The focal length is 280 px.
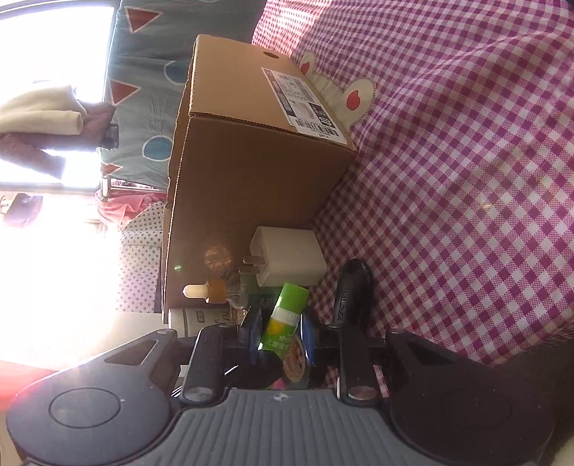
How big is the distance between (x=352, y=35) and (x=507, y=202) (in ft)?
0.581

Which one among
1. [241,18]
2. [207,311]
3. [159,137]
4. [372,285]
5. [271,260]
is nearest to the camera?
[372,285]

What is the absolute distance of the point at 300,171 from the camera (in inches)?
6.97

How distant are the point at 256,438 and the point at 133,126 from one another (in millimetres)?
1755

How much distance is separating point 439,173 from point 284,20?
1.109 ft

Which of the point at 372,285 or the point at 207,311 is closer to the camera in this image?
the point at 372,285

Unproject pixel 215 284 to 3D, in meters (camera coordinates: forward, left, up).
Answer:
(0.211, 0.055, -0.039)

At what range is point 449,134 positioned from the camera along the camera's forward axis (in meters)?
0.115

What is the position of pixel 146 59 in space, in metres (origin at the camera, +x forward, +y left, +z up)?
(1.122, 0.721, 0.918)

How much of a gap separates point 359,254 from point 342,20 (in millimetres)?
204

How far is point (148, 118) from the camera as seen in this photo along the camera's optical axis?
1.392 meters

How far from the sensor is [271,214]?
20.3 centimetres

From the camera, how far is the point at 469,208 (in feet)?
0.344

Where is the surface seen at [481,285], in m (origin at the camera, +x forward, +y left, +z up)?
(0.096, -0.082, -0.021)

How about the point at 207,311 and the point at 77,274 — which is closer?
the point at 207,311

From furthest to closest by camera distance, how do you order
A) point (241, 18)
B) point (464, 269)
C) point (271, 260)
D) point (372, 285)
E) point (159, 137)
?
point (159, 137) > point (241, 18) > point (271, 260) > point (372, 285) > point (464, 269)

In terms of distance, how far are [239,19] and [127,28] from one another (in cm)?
58.0

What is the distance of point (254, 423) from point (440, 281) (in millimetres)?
106

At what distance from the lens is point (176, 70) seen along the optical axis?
1.229 m

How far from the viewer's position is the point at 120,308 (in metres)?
1.021

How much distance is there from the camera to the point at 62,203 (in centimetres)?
173.1

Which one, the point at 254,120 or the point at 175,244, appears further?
the point at 175,244

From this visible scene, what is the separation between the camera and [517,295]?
80 millimetres
